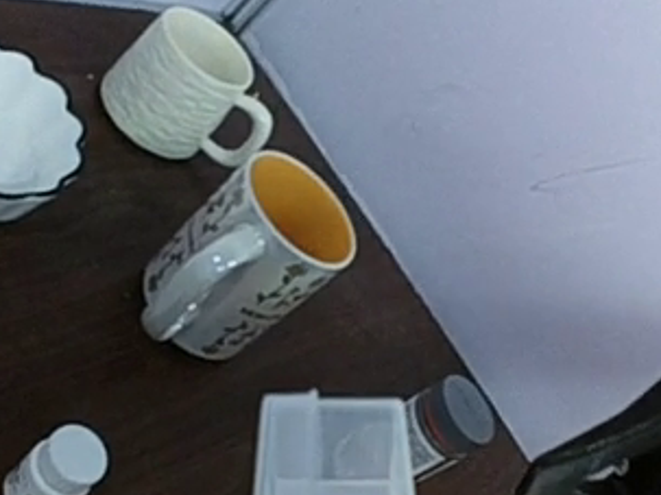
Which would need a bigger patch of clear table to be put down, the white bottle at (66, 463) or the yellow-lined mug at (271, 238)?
the yellow-lined mug
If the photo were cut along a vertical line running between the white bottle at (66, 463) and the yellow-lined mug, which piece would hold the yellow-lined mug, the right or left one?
right
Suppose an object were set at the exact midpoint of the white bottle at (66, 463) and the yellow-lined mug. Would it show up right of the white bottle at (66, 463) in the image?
yes
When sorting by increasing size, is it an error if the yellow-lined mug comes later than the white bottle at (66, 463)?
no
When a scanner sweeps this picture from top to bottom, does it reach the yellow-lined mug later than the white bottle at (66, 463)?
no
